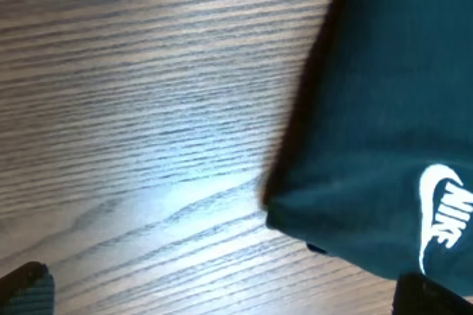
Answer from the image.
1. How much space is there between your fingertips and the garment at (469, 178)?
0.137 m
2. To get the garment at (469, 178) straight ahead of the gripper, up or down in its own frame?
down
